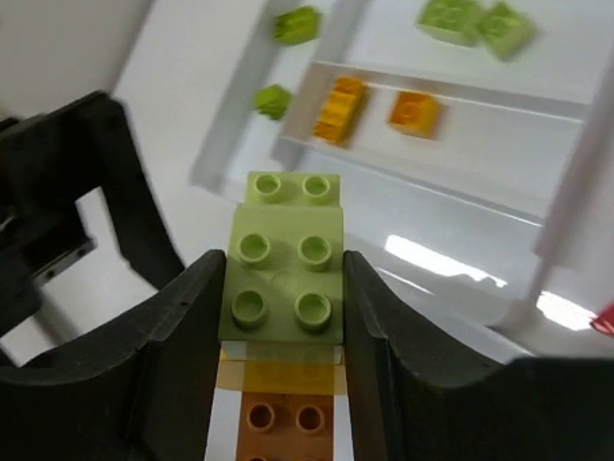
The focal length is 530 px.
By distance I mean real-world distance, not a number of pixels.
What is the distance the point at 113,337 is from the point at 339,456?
0.384m

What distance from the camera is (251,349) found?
0.140m

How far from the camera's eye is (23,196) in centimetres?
24.3

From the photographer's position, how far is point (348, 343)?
4.88 inches

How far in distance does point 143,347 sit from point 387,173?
1.298 ft

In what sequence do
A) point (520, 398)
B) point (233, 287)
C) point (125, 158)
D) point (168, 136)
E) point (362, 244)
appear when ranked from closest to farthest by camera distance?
point (520, 398) < point (233, 287) < point (125, 158) < point (362, 244) < point (168, 136)

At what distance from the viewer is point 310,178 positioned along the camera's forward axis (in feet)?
0.566

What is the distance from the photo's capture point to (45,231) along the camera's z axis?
0.279 m

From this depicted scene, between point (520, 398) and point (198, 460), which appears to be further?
point (198, 460)

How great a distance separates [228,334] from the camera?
134 millimetres

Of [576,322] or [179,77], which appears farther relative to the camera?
[179,77]

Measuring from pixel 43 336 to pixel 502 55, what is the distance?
27.33 inches

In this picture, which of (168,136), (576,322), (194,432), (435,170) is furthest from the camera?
(168,136)

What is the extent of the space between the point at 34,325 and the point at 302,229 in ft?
2.480

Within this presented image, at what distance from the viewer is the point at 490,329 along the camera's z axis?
0.368 m

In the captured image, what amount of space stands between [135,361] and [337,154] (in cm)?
43.8

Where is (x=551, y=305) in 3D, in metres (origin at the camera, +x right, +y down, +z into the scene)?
(0.163, 0.050, 0.355)

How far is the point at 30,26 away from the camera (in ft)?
2.379

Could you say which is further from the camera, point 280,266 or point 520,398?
point 280,266

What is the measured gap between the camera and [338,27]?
1.684 ft

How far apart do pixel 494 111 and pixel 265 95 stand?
235mm

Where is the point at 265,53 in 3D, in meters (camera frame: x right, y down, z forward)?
(-0.046, -0.199, 0.583)

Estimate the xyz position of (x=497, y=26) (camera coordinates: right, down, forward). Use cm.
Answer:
(15.0, -16.0, 40.4)
